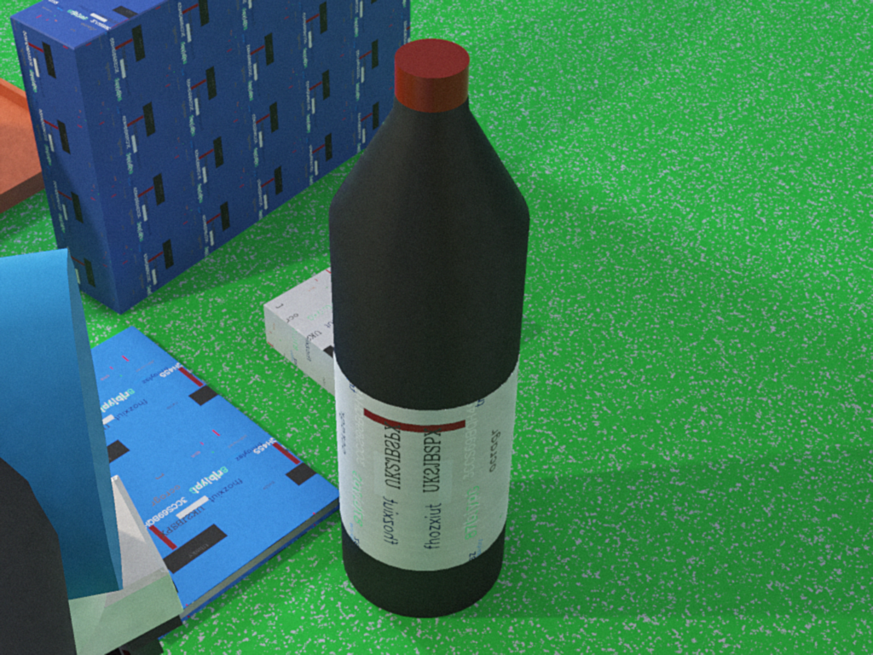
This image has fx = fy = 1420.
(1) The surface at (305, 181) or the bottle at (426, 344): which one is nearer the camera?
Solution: The bottle at (426, 344)
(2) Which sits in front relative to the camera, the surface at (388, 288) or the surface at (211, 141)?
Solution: The surface at (388, 288)
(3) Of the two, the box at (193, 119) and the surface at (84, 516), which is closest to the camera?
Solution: The surface at (84, 516)
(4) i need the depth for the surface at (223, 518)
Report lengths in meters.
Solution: 0.776 m
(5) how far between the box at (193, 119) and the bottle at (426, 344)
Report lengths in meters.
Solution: 0.341 m
